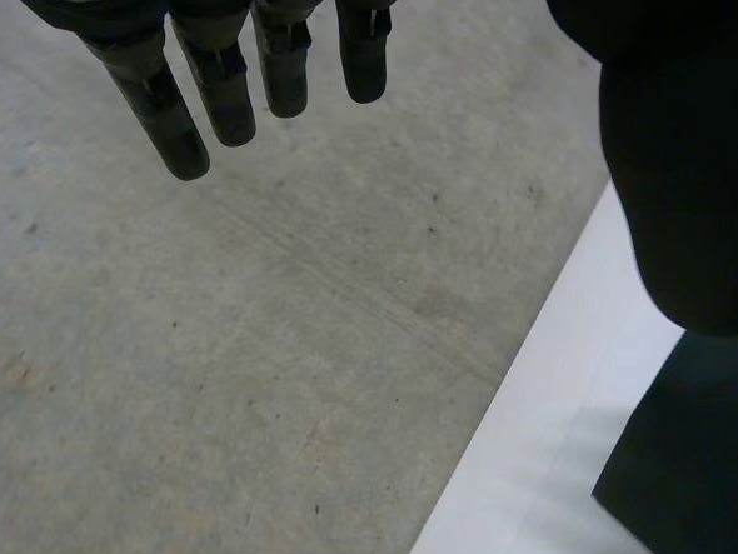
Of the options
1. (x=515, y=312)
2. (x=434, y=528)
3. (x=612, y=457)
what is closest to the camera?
(x=612, y=457)

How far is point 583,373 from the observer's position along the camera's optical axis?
1.223 feet

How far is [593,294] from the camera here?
1.450 ft

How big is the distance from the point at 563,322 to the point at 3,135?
593mm

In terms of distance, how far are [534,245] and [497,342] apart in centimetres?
12.3

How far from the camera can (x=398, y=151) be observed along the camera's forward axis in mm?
565

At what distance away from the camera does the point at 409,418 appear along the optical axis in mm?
506

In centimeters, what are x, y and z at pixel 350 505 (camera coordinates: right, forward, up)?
(-1.8, 48.0, -22.6)

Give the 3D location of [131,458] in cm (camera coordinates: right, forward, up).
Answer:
(-22.3, 46.1, -17.1)

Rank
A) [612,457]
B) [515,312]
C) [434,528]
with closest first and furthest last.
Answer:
[612,457] → [434,528] → [515,312]

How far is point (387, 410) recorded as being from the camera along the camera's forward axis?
1.653ft

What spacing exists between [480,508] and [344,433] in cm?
15.5

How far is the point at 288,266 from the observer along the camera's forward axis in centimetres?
52.0

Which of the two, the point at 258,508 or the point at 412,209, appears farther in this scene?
the point at 412,209

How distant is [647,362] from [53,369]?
1.656 ft

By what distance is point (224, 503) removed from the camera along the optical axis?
46.5 cm

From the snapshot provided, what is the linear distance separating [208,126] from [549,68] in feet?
1.395

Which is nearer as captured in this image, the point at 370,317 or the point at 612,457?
the point at 612,457

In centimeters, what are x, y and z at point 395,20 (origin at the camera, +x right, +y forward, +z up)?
(3.3, 60.2, 31.4)

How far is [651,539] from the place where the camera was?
22.3cm

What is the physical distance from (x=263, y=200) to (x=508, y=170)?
0.287m

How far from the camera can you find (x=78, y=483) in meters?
0.451
